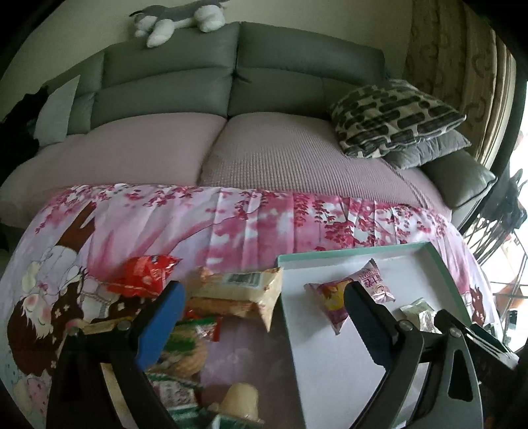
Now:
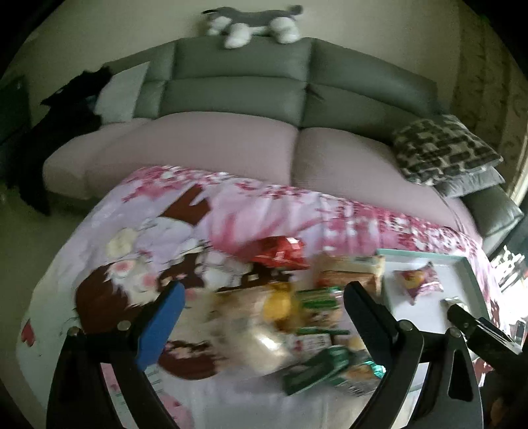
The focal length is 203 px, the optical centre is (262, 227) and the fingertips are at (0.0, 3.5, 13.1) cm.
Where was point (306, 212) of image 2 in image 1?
[193, 216]
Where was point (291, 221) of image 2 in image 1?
[171, 232]
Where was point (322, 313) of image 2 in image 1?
[171, 359]
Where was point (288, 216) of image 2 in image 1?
[169, 225]
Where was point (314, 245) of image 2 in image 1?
[194, 258]
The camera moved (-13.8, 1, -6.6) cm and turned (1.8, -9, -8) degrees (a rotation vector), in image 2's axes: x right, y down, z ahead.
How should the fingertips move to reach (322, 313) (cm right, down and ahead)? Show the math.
Match in image 1: (171, 359)
Lens distortion: too large to triangulate
Depth by eye ~ 20.6 cm
Right of the camera ~ 6.6 cm
Down from the camera ~ 9.7 cm
Offset = (right, down, depth) - fingertips = (6.6, 9.7, 20.6) - (0.0, 3.5, 13.1) = (6.6, 6.2, 7.5) cm
Would closing now pinch that exact spot? no
